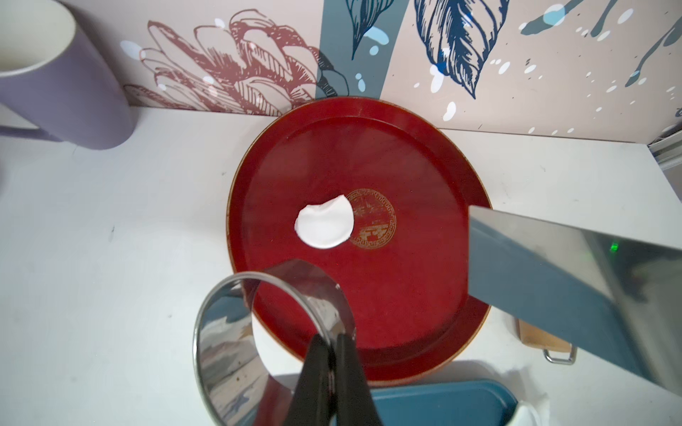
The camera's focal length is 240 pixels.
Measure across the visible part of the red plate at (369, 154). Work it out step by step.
Physical size ≈ 30.0 cm
Edges: (259, 136), (483, 321)
Apparent size = sqrt((483 - 259)^2 + (321 - 136)^2) = 291 px
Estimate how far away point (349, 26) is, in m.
0.25
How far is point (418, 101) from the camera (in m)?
0.34
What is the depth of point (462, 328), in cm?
24.2
